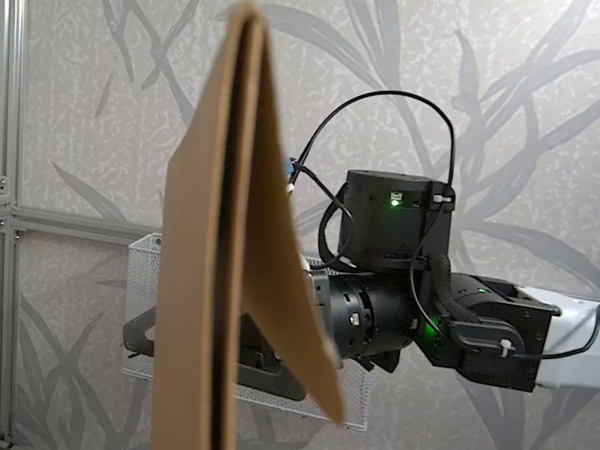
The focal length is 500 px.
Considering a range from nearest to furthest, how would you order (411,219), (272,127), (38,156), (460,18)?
(272,127), (411,219), (460,18), (38,156)

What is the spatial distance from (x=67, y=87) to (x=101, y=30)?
102 mm

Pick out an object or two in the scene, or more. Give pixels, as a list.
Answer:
- bag [211,316]

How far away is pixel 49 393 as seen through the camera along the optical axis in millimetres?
832

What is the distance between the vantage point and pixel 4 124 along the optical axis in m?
0.736

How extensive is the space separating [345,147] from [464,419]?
1.324 feet

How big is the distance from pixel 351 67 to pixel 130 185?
1.221 feet

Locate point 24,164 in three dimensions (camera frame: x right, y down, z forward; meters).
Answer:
(-0.467, -0.096, 0.771)

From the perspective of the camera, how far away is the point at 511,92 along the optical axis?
28.22 inches

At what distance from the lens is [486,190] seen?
2.416 ft

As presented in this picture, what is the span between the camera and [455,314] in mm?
368

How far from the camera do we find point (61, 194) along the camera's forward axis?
77.6 centimetres

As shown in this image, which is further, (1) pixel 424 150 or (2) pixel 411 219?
(1) pixel 424 150

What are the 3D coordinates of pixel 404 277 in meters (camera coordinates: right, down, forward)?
(0.071, 0.035, 0.384)

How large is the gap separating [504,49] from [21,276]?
0.807 metres

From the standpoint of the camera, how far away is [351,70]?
2.368 ft

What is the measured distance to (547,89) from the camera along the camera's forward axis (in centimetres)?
71.4

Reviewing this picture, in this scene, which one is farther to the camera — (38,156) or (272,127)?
(38,156)
